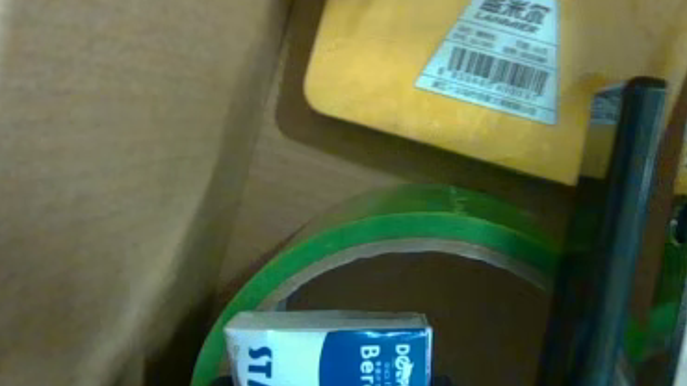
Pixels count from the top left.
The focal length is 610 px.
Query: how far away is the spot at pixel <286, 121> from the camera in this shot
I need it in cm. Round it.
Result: 15 cm
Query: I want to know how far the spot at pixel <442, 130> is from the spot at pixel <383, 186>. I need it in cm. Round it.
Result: 2 cm
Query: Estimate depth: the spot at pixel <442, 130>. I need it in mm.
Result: 136 mm
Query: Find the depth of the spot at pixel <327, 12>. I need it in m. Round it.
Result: 0.14 m
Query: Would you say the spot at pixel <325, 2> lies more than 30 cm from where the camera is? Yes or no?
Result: no
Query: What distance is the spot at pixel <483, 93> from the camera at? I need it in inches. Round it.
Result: 5 in
